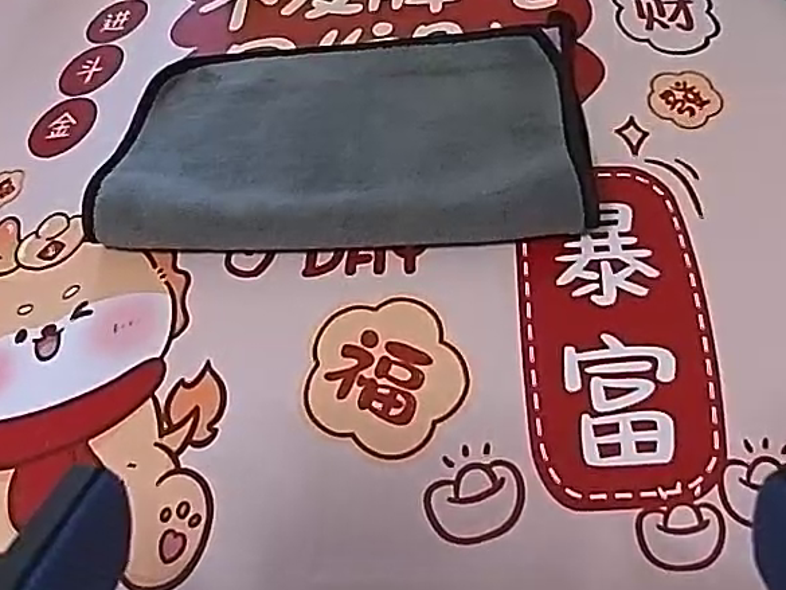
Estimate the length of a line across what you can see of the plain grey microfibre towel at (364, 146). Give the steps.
Actual size ≈ 29.7 cm
Opposite edges: (107, 165), (584, 131)
Apparent size = sqrt((584 - 107)^2 + (165 - 131)^2) = 478 px
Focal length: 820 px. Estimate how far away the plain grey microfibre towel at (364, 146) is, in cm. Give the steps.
Depth = focal length * actual size / apparent size = 820 * 29.7 / 478 = 50.9 cm
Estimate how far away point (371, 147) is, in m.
0.50
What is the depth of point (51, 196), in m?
0.51
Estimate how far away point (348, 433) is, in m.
0.38
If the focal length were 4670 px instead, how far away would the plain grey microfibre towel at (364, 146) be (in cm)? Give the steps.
Depth = focal length * actual size / apparent size = 4670 * 29.7 / 478 = 290.2 cm
